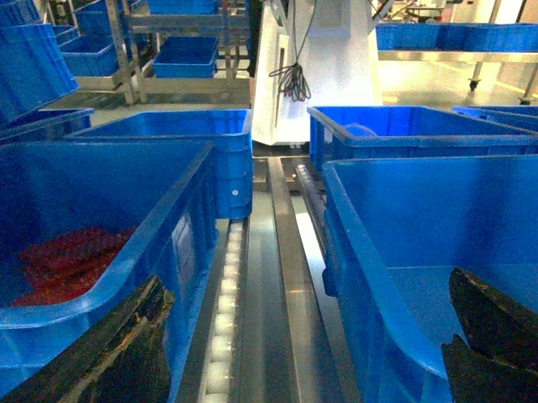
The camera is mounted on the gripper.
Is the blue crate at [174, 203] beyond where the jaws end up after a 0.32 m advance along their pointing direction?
no
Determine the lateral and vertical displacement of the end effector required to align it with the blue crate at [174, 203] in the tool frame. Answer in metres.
left: 0.101 m, then down: 0.083 m
